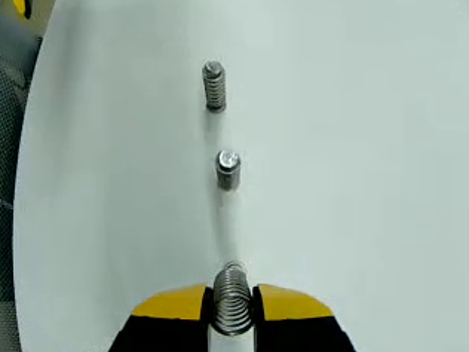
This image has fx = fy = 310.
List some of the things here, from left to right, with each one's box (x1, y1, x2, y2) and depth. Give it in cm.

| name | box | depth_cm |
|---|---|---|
| silver metal cylinder | [202, 61, 226, 113] | 21.1 |
| silver metal cylinder | [215, 150, 240, 190] | 18.7 |

